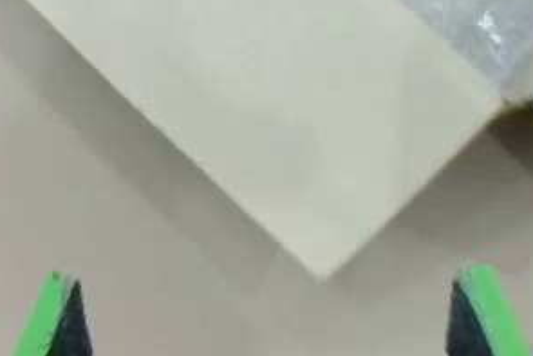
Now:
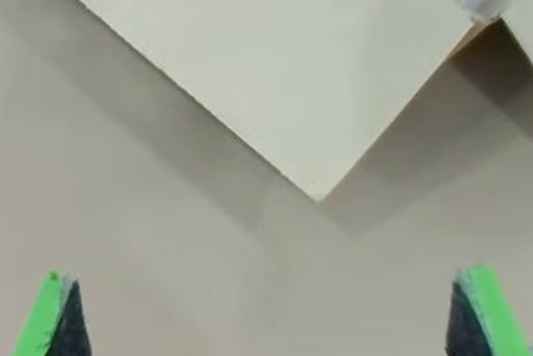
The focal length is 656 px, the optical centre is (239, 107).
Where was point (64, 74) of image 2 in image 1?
[63, 120]
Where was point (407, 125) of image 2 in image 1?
[428, 191]
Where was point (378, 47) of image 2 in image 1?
[394, 123]
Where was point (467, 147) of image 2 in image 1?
[491, 216]
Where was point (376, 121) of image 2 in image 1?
[388, 203]
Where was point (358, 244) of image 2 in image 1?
[366, 317]
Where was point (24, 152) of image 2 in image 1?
[20, 200]
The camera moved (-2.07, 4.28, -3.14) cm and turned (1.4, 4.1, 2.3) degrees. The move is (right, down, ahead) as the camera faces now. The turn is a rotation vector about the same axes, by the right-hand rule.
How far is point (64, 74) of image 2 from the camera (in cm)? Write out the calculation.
In image 1: (63, 120)
Lens distortion: small
With the camera's turn undone = (63, 120) rotated by (-1.4, -4.1, -2.3) degrees = (12, 145)
Shift in y = 145 - 74 = 71 px
Pixels from centre = 145 - 107 = 38 px
Depth = (focal length · move down - pixels from centre · move ahead) / shift = (656 · 4.28 - 38 · (-3.14)) / 71 = (2807.68 - (-119.32)) / 71 = 2927 / 71 = 41.2 cm
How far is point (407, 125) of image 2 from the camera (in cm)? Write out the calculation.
In image 1: (428, 191)
Lens distortion: too large to triangulate
Depth ≈ 40.8 cm
